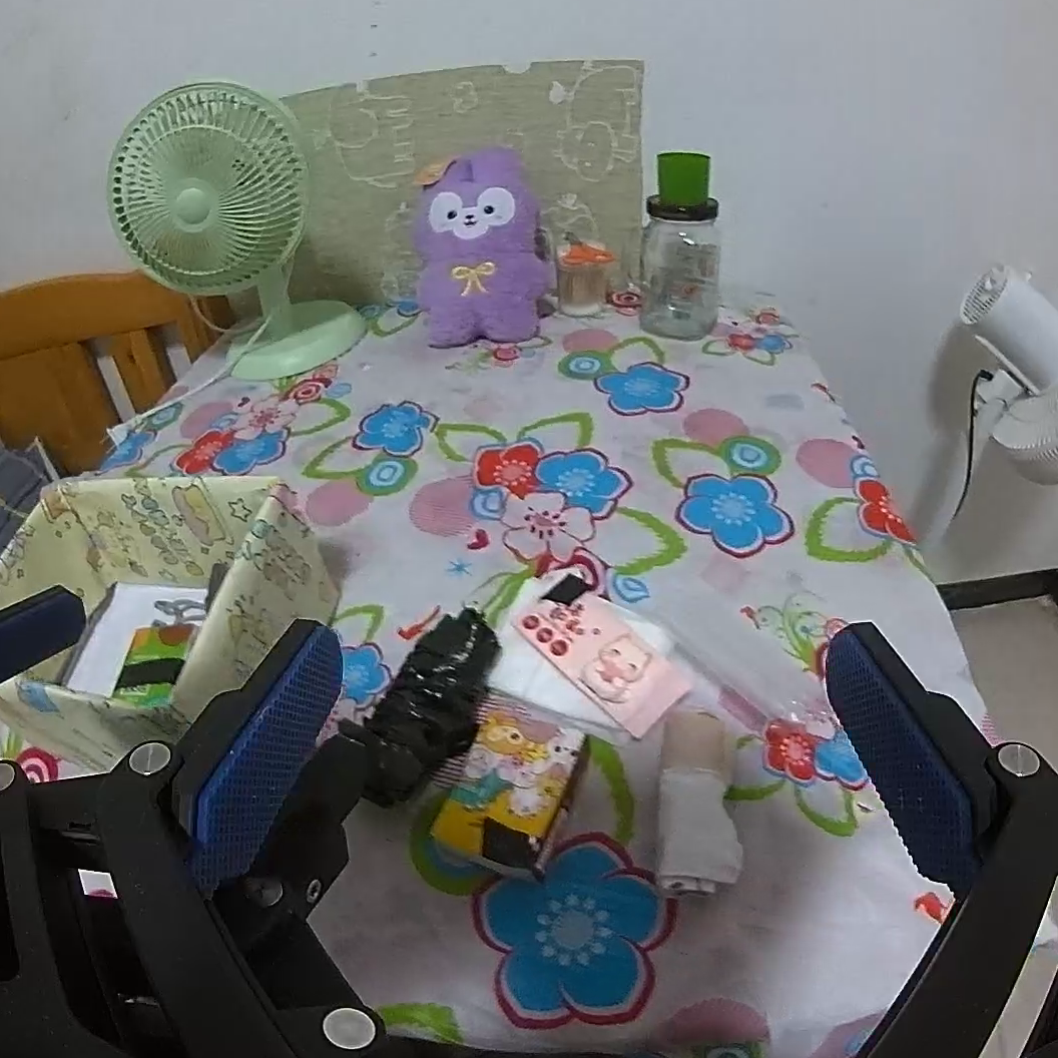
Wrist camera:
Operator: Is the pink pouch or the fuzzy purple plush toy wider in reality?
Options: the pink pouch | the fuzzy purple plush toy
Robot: the fuzzy purple plush toy
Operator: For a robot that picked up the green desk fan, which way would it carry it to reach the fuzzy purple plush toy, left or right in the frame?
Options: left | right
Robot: right
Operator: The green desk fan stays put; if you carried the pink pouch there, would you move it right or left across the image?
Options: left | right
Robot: left
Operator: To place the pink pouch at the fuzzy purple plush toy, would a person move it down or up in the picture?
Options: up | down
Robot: up
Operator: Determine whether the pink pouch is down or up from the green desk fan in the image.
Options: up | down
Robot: down
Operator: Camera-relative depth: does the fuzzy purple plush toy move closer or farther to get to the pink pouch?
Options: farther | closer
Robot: closer
